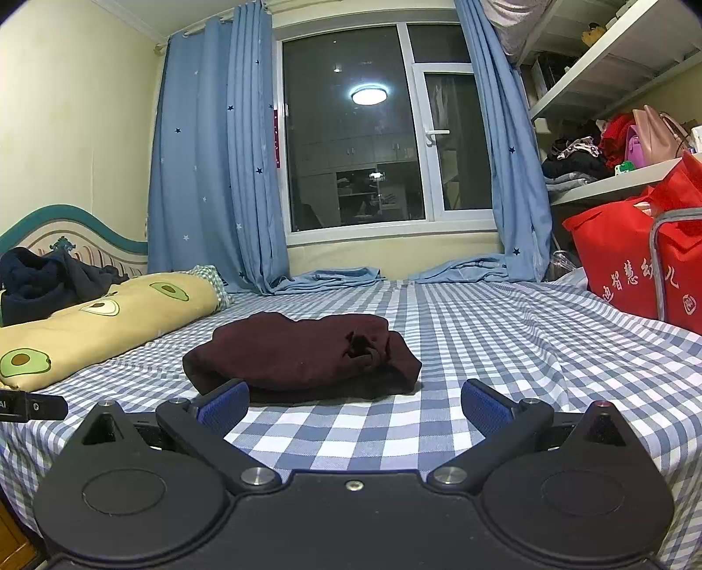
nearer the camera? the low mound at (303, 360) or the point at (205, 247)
The low mound at (303, 360).

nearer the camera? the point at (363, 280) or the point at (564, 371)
The point at (564, 371).

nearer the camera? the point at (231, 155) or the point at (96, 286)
The point at (96, 286).

